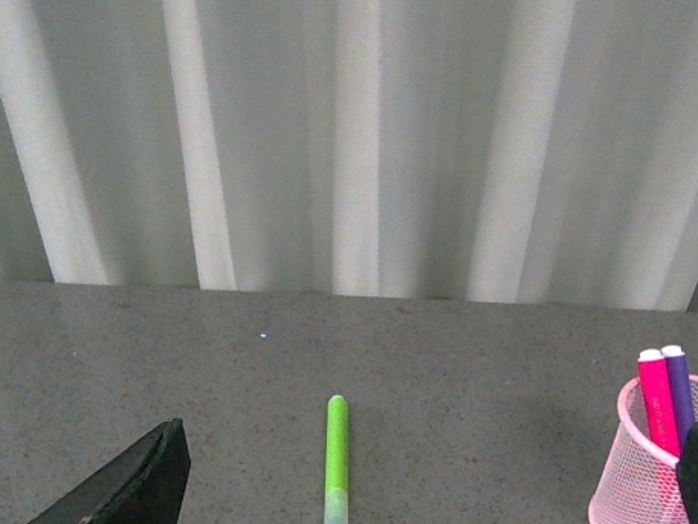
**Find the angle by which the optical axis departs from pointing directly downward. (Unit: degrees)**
64

